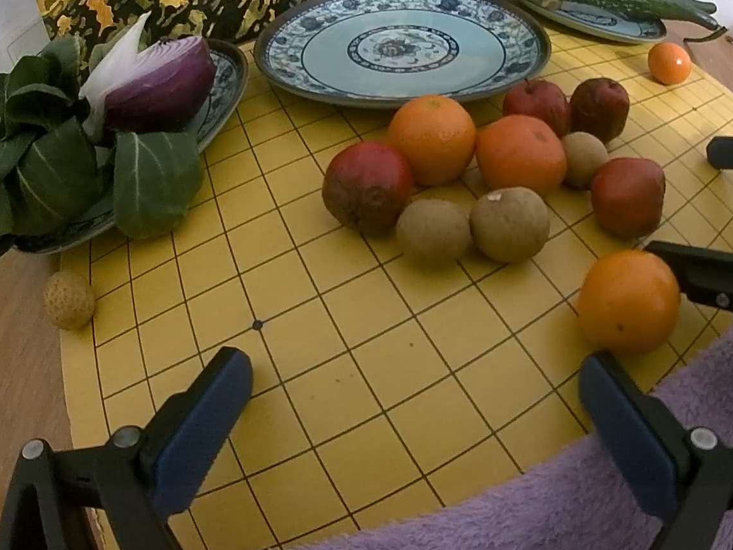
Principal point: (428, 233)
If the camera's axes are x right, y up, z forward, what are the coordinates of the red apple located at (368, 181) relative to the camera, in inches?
(-0.6, 0.7, 4.9)
